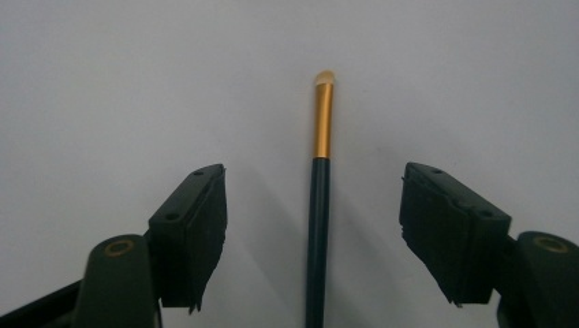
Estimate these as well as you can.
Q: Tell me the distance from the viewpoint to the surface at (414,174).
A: 8.9 cm
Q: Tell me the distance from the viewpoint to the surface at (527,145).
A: 14.3 cm
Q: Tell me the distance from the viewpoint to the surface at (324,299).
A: 12.1 cm
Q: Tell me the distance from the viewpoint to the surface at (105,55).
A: 13.9 cm
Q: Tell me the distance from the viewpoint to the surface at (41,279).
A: 11.6 cm
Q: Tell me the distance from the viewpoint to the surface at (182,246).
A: 6.4 cm
